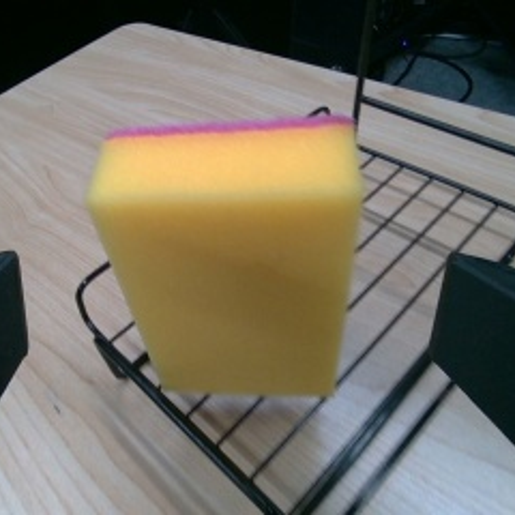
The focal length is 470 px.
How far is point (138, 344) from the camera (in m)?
0.26
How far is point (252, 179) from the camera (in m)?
0.11
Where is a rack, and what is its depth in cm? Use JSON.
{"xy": [299, 466], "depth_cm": 20.2}
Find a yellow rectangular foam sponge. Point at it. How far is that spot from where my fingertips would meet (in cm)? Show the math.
Where the fingertips would meet: at (227, 284), depth ≈ 11.2 cm
Yellow rectangular foam sponge: at (224, 200), depth ≈ 11.4 cm
Ahead = object depth - fingertip depth = 11.4 - 11.2 = 0.2 cm
Right of the fingertips ≈ -0.1 cm
Down from the fingertips ≈ -2.0 cm
Total distance = √(ahead² + right² + down²) = √(0.2² + (-0.1)² + (-2.0)²) = 2.0 cm
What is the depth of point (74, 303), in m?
0.28
